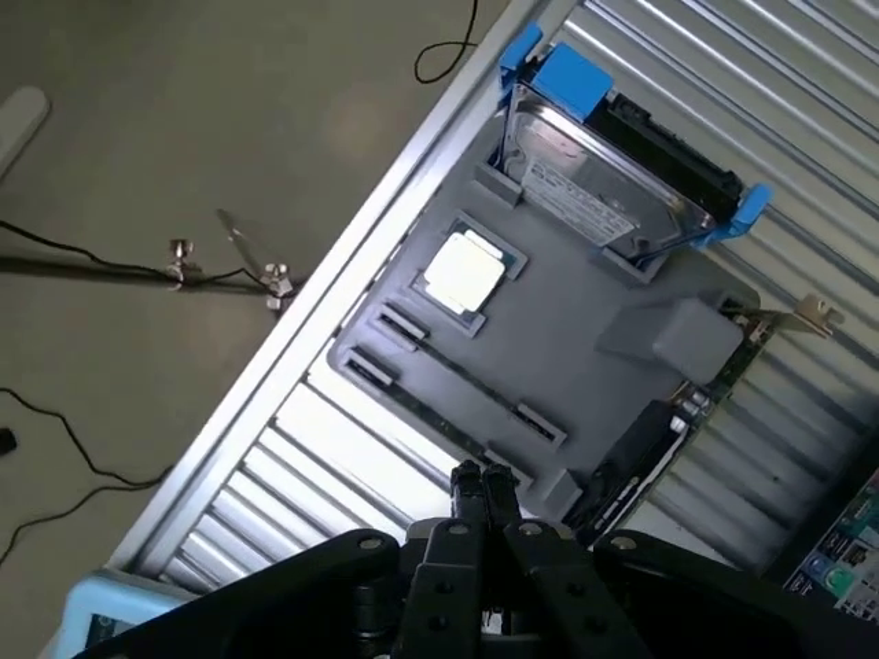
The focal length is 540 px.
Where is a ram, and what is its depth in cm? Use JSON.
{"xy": [467, 374], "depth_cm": 35.7}
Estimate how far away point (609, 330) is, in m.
0.34
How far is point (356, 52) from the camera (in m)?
1.23
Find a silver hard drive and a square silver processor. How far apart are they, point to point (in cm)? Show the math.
Silver hard drive: pixel (604, 172), depth ≈ 22.2 cm
Square silver processor: pixel (464, 271), depth ≈ 34.6 cm
Difference in the image plane ≈ 5.8 cm
Depth difference = 34.6 - 22.2 = 12.4 cm
Total distance = √(difference in the image plane² + depth difference²) = √(5.8² + 12.4²) = 13.7 cm
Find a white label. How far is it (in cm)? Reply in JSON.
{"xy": [570, 192], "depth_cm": 27.3}
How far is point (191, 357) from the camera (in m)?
1.26
